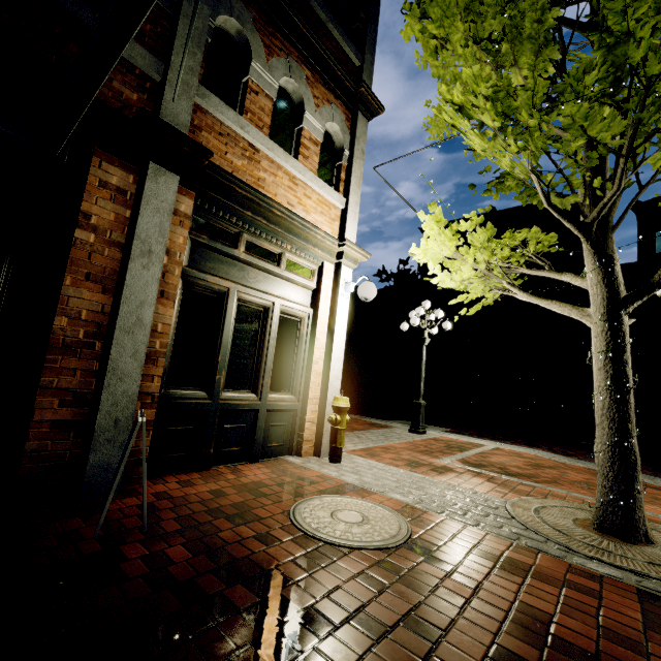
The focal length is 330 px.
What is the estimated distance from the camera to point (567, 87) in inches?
125

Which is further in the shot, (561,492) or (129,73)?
(561,492)

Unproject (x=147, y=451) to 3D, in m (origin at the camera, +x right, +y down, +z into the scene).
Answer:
(-1.82, 1.20, 3.28)

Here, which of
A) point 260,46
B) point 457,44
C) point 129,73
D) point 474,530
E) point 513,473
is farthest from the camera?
point 513,473

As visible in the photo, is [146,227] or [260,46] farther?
[260,46]

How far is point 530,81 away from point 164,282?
13.7 ft

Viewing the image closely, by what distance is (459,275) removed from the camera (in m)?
4.66

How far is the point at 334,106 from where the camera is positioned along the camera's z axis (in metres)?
5.49

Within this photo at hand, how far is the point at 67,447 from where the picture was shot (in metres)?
2.88

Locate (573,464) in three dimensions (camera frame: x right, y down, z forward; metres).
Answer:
(5.50, 3.02, 7.47)

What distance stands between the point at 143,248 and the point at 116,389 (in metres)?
1.32

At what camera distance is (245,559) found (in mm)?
2170

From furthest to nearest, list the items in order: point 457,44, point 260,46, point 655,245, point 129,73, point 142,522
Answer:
point 655,245
point 260,46
point 457,44
point 129,73
point 142,522

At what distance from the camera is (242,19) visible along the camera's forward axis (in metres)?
4.13

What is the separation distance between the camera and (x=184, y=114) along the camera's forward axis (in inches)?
135

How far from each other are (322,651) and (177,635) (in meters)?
0.67

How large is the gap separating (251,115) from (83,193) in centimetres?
233

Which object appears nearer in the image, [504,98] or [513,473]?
[504,98]

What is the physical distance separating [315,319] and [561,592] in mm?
3988

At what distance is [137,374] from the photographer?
121 inches

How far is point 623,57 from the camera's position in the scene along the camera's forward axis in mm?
2238

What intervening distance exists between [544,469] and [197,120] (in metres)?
7.72

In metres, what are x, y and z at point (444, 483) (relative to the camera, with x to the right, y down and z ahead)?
(1.51, 2.03, 4.37)
